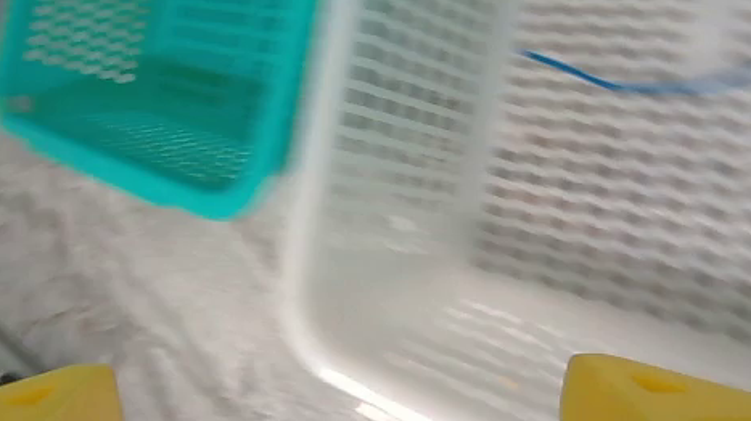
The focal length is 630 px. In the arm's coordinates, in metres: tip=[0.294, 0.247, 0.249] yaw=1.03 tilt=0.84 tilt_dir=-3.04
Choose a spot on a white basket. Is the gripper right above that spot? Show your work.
White basket: at (508, 216)
Going straight down, the gripper lands at: (626, 309)
Offset right in the image ≈ -0.050 m
Offset up in the image ≈ 0.045 m
Image right, in the arm's axes = (cos(yaw), sin(yaw)) = (cos(1.03), sin(1.03)) = (0.515, 0.857)
Image up, in the arm's axes = (-sin(yaw), cos(yaw)) = (-0.857, 0.515)
Move = offset right × image right + offset up × image up = -0.050 × (0.515, 0.857) + 0.045 × (-0.857, 0.515) = (-0.064, -0.020) m
Goal = tip + move = (0.294, 0.247) + (-0.064, -0.020) = (0.230, 0.227) m
Distance to move = √((-0.064)² + (-0.020)²) = 0.067 m
Lined up (within 0.02 m)? 0.067 ≥ 0.02, so no
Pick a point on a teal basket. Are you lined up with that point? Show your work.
Teal basket: at (161, 15)
Going straight down, the gripper lands at: (626, 309)
Offset right in the image ≈ -0.308 m
Offset up in the image ≈ 0.218 m
Image right, in the arm's axes = (cos(yaw), sin(yaw)) = (cos(1.03), sin(1.03)) = (0.515, 0.857)
Image up, in the arm's axes = (-sin(yaw), cos(yaw)) = (-0.857, 0.515)
Move = offset right × image right + offset up × image up = -0.308 × (0.515, 0.857) + 0.218 × (-0.857, 0.515) = (-0.345, -0.152) m
Goal = tip + move = (0.294, 0.247) + (-0.345, -0.152) = (-0.051, 0.095) m
Distance to move = √((-0.345)² + (-0.152)²) = 0.377 m
Lined up (within 0.02 m)? 0.377 ≥ 0.02, so no
